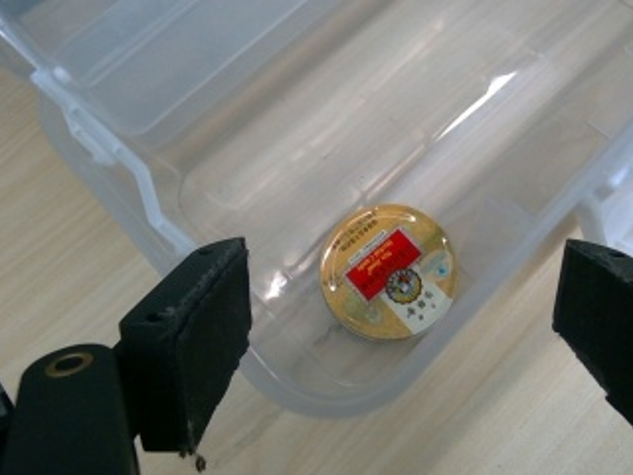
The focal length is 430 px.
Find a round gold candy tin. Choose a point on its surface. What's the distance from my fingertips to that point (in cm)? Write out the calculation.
Where the fingertips would meet: pixel (402, 266), depth ≈ 11.4 cm
Round gold candy tin: pixel (388, 266), depth ≈ 21.9 cm
Forward = object depth - fingertip depth = 21.9 - 11.4 = 10.5 cm
Right of the fingertips ≈ 0.2 cm
Down from the fingertips ≈ 0.7 cm
Straight-line distance = √(forward² + right² + down²) = √(10.5² + 0.2² + 0.7²) = 10.5 cm
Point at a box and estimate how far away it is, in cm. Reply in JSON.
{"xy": [248, 117], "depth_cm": 27.9}
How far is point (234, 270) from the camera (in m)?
0.09
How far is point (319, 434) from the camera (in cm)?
22.0
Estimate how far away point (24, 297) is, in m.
0.25
